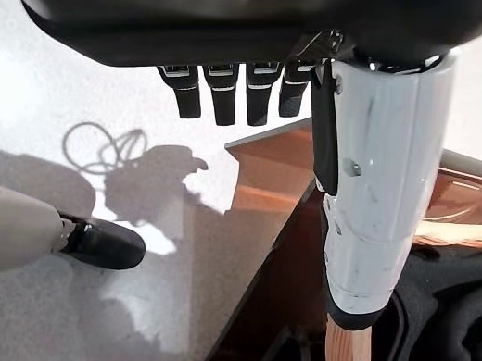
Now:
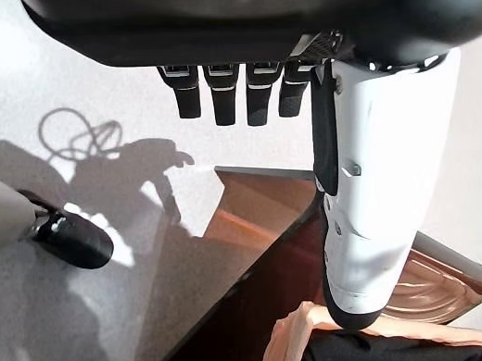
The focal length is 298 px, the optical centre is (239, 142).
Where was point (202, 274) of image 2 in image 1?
[237, 251]
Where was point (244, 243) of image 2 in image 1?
[270, 213]
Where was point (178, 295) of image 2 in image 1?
[219, 276]
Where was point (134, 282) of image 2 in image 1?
[174, 272]
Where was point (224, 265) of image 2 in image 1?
[257, 237]
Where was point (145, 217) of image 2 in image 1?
[169, 208]
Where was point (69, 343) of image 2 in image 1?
[125, 344]
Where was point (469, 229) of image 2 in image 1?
out of view
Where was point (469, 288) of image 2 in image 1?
out of view
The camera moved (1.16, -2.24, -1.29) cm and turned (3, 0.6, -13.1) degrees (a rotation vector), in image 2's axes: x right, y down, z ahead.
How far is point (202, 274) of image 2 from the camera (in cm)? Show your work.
In image 1: (237, 251)
Lens distortion: small
Corrected for the turn = (237, 251) rotated by (-3, -0.6, 13.1) degrees = (207, 265)
Shift in y = 265 − 274 = -9 px, too small to triangulate
Depth by eye ≈ 55.9 cm
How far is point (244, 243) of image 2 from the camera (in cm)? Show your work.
In image 1: (270, 213)
Lens distortion: small
Corrected for the turn = (270, 213) rotated by (-3, -0.6, 13.1) degrees = (248, 234)
Shift in y = 234 − 243 = -9 px, too small to triangulate
Depth by eye ≈ 60.4 cm
